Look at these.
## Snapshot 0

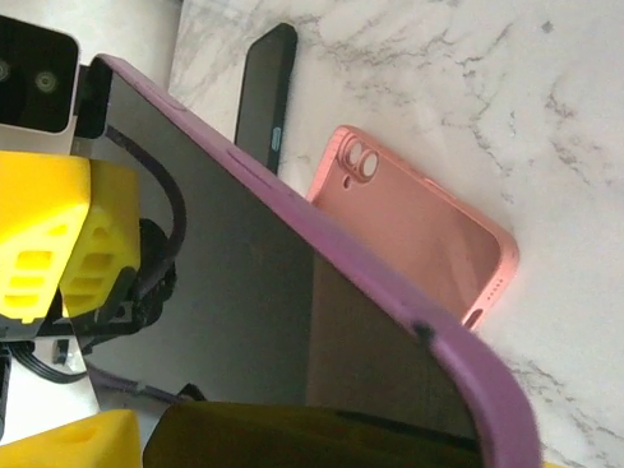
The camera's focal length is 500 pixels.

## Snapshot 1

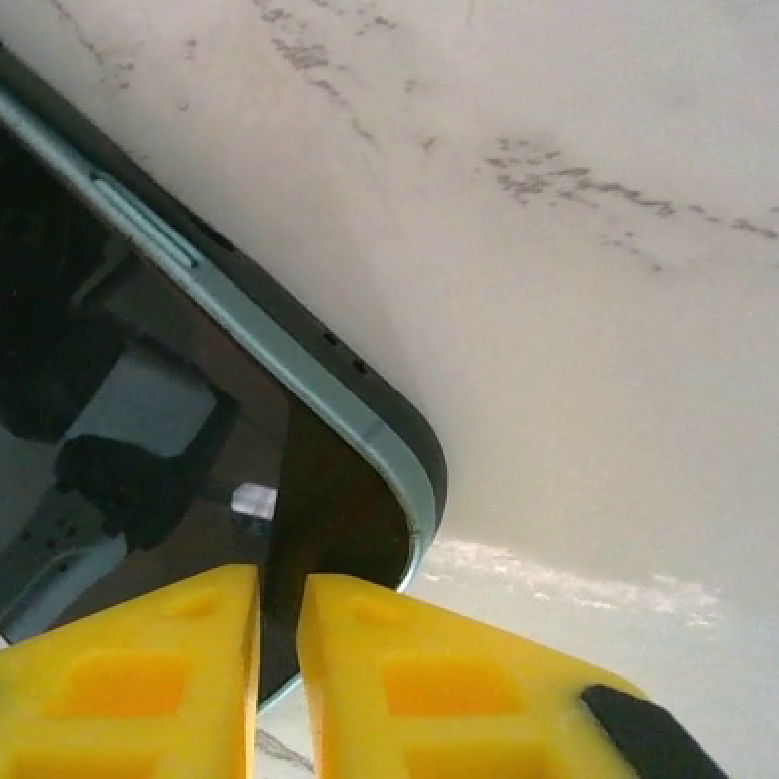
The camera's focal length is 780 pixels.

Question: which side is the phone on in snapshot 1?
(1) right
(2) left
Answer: 2

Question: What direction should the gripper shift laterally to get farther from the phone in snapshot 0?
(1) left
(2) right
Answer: 1

